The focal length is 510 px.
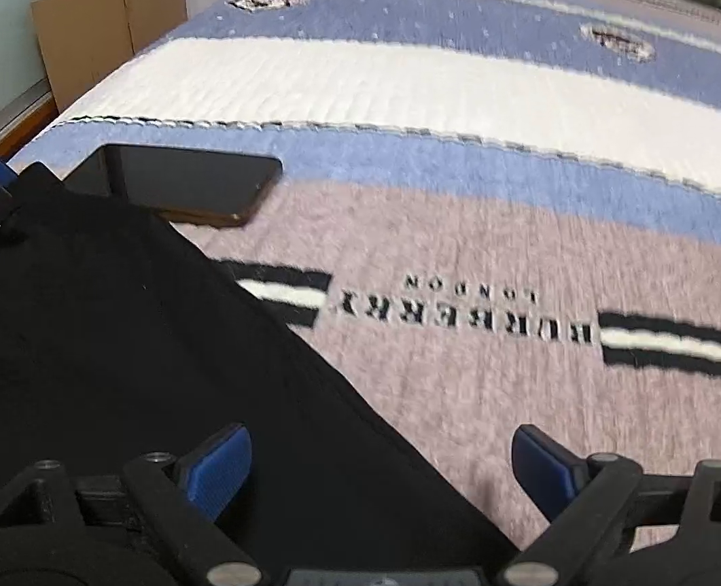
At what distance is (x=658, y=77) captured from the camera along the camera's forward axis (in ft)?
1.726

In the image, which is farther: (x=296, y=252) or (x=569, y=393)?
(x=296, y=252)

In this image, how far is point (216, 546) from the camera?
63mm

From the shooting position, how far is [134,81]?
1.539 feet

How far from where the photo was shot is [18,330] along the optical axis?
21.8 centimetres

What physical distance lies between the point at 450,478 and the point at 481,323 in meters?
0.084

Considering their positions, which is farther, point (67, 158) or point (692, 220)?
point (67, 158)

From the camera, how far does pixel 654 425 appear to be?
0.651ft

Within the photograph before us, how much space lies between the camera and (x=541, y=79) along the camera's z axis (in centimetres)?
47.7

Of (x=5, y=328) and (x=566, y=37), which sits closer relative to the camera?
(x=5, y=328)

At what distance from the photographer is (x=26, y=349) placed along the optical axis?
0.689 ft

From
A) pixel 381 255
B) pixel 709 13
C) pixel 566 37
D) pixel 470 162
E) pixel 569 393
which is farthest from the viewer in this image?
pixel 709 13

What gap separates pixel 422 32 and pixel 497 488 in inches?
21.90

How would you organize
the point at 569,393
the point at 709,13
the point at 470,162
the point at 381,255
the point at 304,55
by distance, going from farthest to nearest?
the point at 709,13
the point at 304,55
the point at 470,162
the point at 381,255
the point at 569,393

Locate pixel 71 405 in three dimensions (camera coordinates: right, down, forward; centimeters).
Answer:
(-12.7, 4.7, 19.1)

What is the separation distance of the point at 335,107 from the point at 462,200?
0.160m

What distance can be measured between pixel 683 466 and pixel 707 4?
1629 mm

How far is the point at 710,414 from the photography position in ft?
0.655

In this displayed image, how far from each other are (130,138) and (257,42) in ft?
0.791

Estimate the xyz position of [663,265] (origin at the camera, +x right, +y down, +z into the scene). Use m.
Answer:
(0.189, -0.019, 0.275)

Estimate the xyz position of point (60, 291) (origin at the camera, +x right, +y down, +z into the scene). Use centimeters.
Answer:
(-16.2, -0.2, 23.8)

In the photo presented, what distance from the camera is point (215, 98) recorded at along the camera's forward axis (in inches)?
16.89
